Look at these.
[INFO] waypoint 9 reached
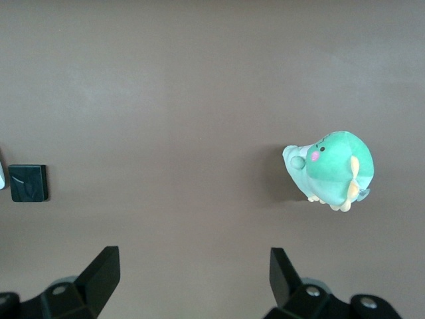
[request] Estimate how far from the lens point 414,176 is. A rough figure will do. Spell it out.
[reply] five hundred eighty-one millimetres
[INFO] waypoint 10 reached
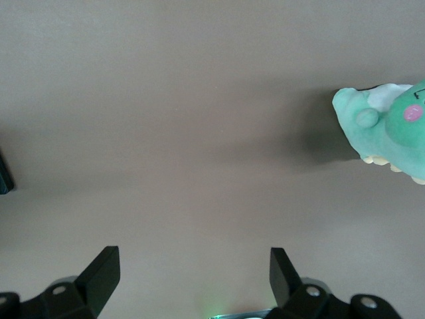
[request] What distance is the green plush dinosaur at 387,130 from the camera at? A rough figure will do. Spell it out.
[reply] three hundred five millimetres
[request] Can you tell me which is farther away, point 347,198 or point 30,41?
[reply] point 347,198
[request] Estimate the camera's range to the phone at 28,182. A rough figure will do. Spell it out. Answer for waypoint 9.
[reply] five hundred sixty-four millimetres
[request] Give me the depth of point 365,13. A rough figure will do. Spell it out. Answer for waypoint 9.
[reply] five hundred twenty-nine millimetres
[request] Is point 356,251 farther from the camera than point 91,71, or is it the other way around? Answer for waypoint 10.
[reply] point 356,251
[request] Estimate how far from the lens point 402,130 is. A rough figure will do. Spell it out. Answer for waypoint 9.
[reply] five hundred sixty-five millimetres
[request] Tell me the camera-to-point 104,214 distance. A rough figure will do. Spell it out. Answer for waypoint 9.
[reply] five hundred ninety-three millimetres
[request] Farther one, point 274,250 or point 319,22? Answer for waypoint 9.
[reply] point 319,22
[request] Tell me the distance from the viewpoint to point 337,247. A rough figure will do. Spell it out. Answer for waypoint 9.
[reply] six hundred six millimetres
